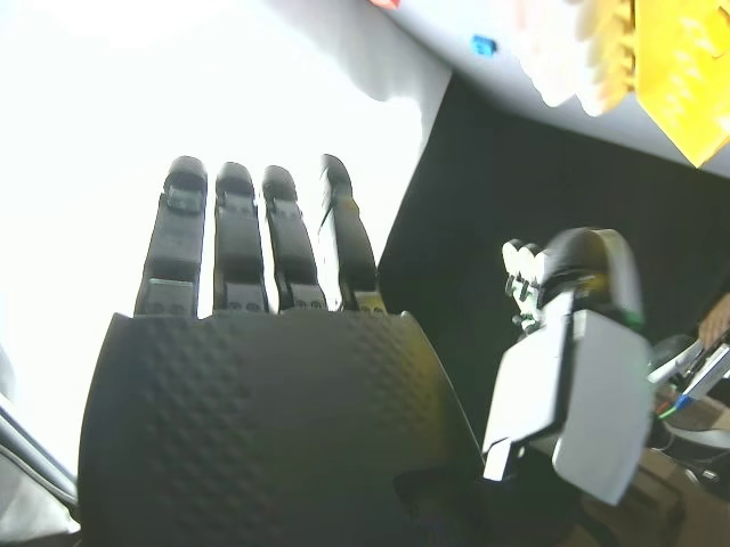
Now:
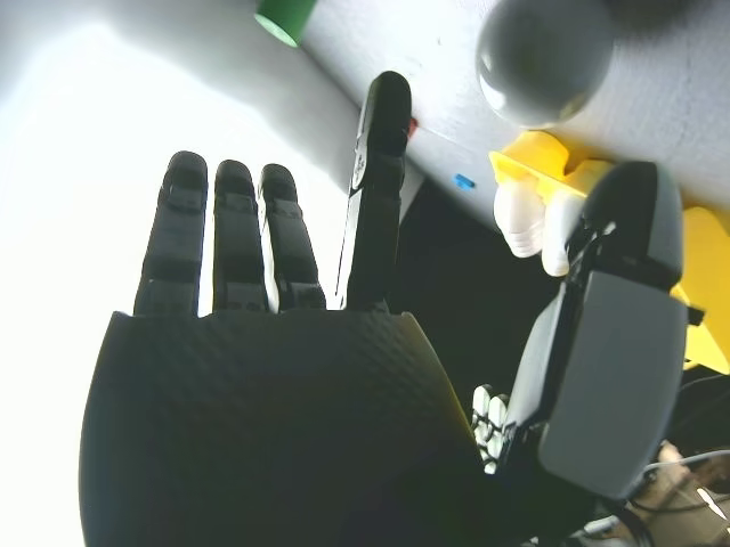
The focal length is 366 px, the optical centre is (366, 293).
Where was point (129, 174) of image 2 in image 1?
[114, 103]
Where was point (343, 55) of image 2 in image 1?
out of view
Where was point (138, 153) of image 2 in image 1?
[118, 79]
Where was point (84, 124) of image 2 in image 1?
[60, 57]
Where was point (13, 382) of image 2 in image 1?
[58, 321]
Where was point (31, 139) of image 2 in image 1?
[15, 80]
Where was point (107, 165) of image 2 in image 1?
[92, 96]
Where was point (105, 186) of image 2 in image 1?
[95, 118]
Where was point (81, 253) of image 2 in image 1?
[89, 189]
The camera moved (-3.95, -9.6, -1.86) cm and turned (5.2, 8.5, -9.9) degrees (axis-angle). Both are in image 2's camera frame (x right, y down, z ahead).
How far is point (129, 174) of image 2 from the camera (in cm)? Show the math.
Same point in image 1: (114, 103)
Lens distortion: too large to triangulate
Depth ≈ 37.1 cm
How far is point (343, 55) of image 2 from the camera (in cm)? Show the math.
Same point in image 1: out of view, so can't triangulate
Depth ≈ 36.5 cm
